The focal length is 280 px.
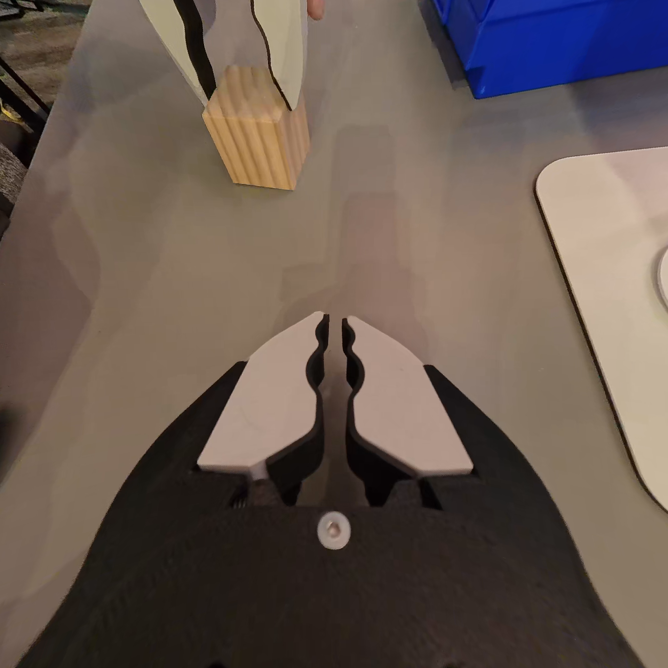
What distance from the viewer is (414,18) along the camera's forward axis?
273mm

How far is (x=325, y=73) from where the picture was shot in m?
0.258

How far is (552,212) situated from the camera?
0.604 feet

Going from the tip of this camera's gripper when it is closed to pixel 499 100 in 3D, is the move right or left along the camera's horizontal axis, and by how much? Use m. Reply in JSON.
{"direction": "right", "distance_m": 0.133}

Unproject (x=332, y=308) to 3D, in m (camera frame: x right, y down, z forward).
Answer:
(-0.001, -0.016, 0.180)

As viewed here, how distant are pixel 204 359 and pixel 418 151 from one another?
0.219 m

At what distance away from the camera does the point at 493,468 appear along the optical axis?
0.212ft

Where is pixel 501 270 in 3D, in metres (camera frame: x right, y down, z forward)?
(0.106, -0.040, 0.178)

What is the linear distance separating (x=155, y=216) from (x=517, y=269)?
0.264 metres

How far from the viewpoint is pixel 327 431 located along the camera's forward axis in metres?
0.155

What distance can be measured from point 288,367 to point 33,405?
19.4cm

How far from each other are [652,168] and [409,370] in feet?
0.798

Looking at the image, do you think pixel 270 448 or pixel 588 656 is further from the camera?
pixel 270 448

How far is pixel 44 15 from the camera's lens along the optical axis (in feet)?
6.490

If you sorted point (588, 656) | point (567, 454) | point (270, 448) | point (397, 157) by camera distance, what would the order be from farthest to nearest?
1. point (397, 157)
2. point (567, 454)
3. point (270, 448)
4. point (588, 656)

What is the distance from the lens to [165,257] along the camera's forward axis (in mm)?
205

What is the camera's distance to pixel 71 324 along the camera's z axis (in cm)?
19.3

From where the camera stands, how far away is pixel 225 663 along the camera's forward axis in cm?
3.7

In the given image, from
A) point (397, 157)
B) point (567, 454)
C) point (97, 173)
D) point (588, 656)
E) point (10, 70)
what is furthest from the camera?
point (10, 70)

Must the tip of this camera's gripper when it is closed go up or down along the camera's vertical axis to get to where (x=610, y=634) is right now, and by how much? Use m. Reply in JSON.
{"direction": "down", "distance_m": 0.053}

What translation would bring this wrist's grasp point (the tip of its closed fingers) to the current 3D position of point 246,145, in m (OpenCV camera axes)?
(-0.059, -0.118, 0.041)

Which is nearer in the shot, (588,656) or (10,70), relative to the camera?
(588,656)

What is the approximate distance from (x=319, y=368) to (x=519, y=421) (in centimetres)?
11.7

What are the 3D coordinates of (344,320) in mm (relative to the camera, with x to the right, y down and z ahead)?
(5, -6, 122)

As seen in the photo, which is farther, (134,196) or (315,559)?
(134,196)

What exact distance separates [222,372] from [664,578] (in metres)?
0.233

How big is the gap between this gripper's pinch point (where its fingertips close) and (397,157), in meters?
0.156
